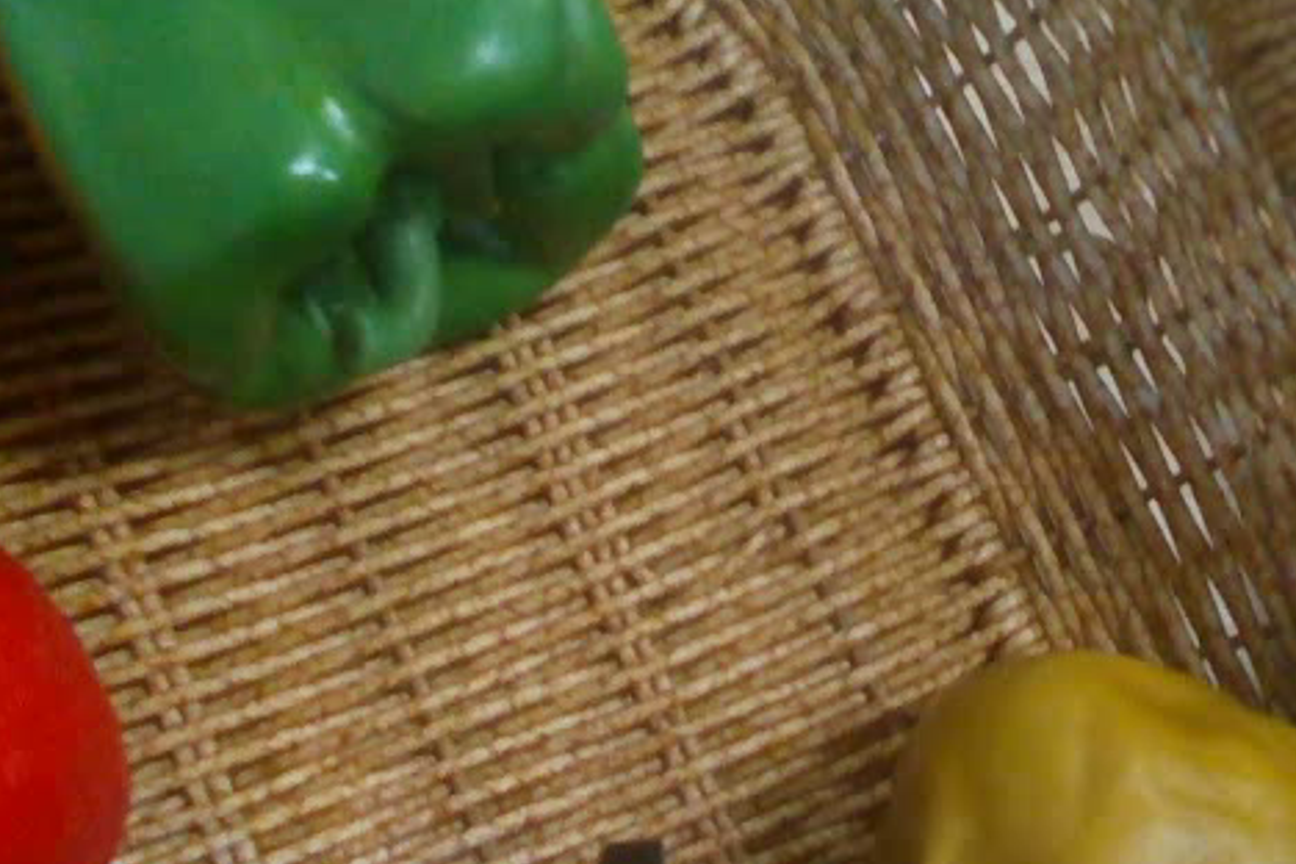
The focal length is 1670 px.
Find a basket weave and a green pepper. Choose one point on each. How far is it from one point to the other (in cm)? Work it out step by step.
Basket weave: at (663, 594), depth ≈ 23.2 cm
Green pepper: at (303, 137), depth ≈ 17.4 cm
Difference across the image ≈ 5.9 cm
Depth difference = 23.2 - 17.4 = 5.8 cm
Straight-line distance = √(difference across the image² + depth difference²) = √(5.9² + 5.8²) = 8.3 cm
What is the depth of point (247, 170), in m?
0.17
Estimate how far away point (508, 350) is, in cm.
23.5
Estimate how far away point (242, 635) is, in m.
0.22
